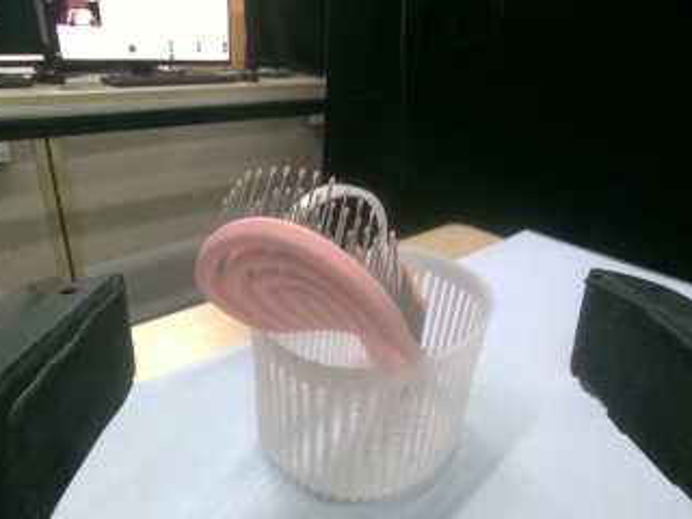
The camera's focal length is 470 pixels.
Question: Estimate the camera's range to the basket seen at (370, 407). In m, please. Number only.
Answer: 0.204

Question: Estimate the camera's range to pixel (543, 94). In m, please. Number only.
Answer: 1.100

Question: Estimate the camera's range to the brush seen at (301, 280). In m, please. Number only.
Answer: 0.143

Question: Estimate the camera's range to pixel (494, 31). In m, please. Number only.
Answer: 1.180

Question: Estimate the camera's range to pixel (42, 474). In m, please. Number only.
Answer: 0.060

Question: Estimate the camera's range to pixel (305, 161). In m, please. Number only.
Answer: 1.757

